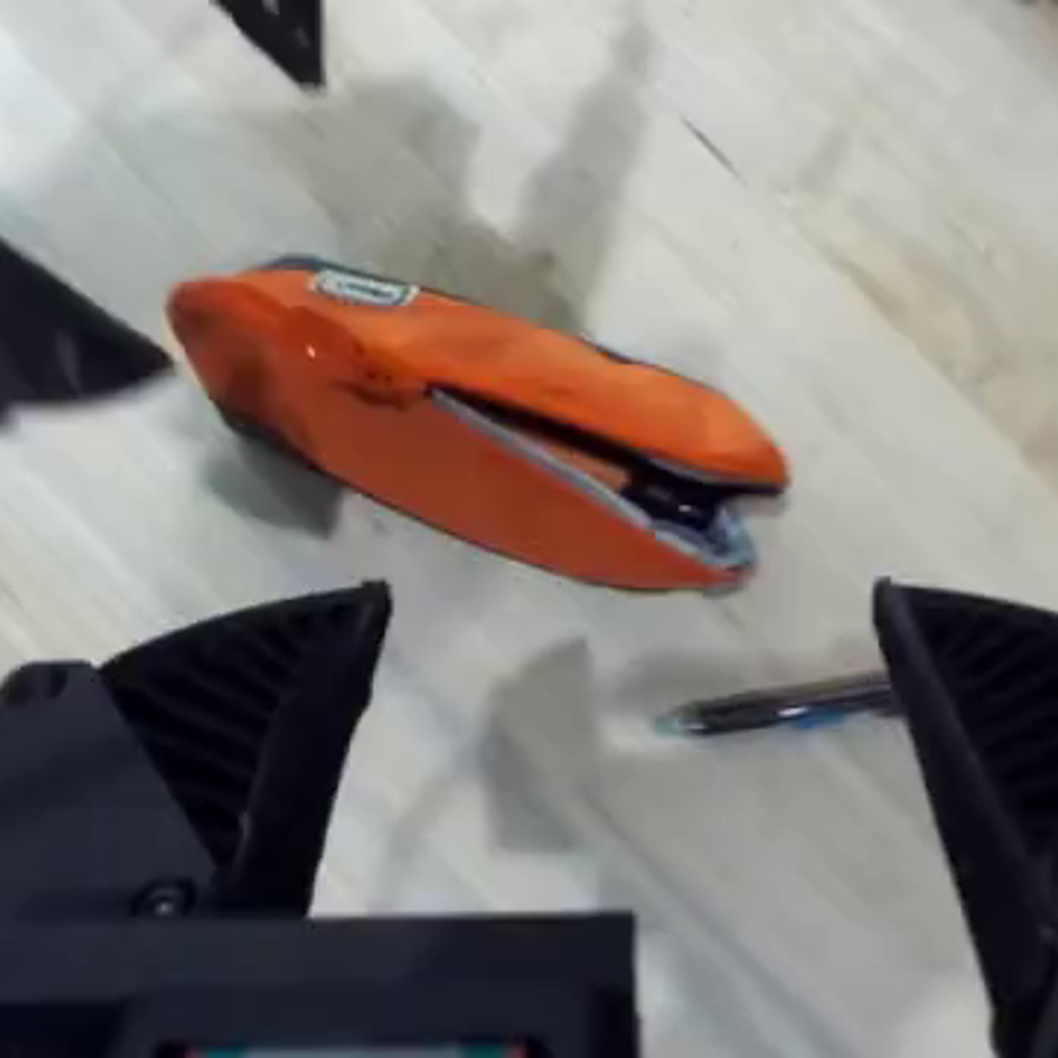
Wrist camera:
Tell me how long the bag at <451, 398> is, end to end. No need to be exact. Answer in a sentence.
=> Based on the photo, the length of the bag at <451, 398> is estimated at 0.22 metres.
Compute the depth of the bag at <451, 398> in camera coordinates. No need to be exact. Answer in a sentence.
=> Seen from the camera, the bag at <451, 398> lies at a depth of 0.35 metres.
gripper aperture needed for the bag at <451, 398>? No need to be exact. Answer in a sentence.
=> The real-world width of the bag at <451, 398> is close to 0.08 metres.
